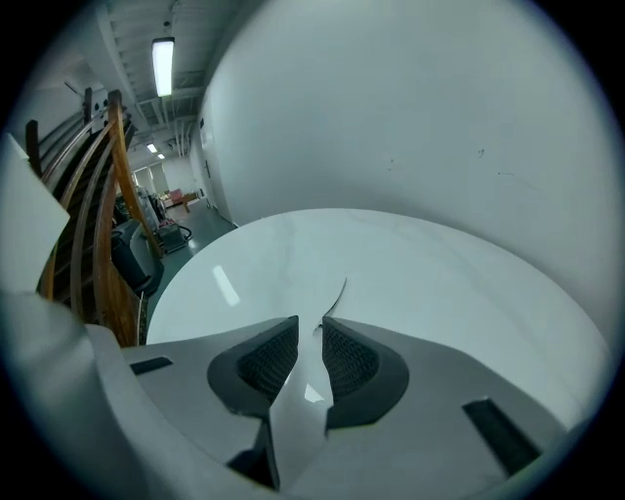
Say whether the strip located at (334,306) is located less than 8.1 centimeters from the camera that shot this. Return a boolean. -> False
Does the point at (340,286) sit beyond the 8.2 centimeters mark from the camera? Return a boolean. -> True
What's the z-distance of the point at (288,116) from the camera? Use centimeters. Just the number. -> 59
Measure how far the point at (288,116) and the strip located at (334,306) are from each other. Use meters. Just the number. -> 0.86
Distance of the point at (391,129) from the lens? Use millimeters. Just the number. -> 347
